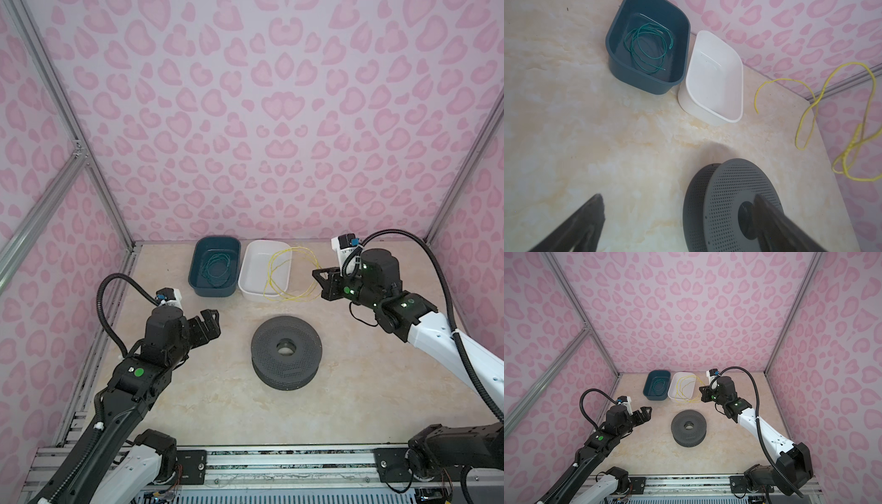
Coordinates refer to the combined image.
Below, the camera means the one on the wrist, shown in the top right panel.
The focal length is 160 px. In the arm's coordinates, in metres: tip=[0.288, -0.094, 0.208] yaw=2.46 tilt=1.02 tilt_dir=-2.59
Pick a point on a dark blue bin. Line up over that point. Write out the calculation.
Dark blue bin: pixel (628, 71)
Where the gripper would land: (616, 202)
Offset right in the image ≈ -0.020 m (measured parallel to the ground, though from here the point appears right of the landing spot)
Offset up in the image ≈ 0.200 m
Image right, in the arm's axes = (cos(yaw), sin(yaw)) = (cos(2.46), sin(2.46)) = (-0.777, 0.630)
Image up, in the arm's axes = (-sin(yaw), cos(yaw)) = (-0.630, -0.777)
Move = offset right * image right + offset up * image up = -0.020 * (-0.777, 0.630) + 0.200 * (-0.630, -0.777) = (-0.110, -0.168) m
Goal = tip + move = (0.288, -0.094) + (-0.110, -0.168) = (0.178, -0.262) m
Distance to move = sqrt((-0.110)^2 + (-0.168)^2) = 0.201 m
Lined up to begin with (within 0.02 m)? 0.201 >= 0.02, so no
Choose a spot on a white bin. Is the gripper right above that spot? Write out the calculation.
White bin: pixel (691, 102)
Where the gripper would land: (616, 202)
Offset right in the image ≈ 0.116 m
Offset up in the image ≈ 0.174 m
Image right, in the arm's axes = (cos(yaw), sin(yaw)) = (cos(2.46), sin(2.46)) = (-0.777, 0.630)
Image up, in the arm's axes = (-sin(yaw), cos(yaw)) = (-0.630, -0.777)
Move = offset right * image right + offset up * image up = 0.116 * (-0.777, 0.630) + 0.174 * (-0.630, -0.777) = (-0.200, -0.062) m
Goal = tip + move = (0.288, -0.094) + (-0.200, -0.062) = (0.088, -0.156) m
Distance to move = sqrt((-0.200)^2 + (-0.062)^2) = 0.209 m
Lined up (within 0.02 m)? 0.209 >= 0.02, so no
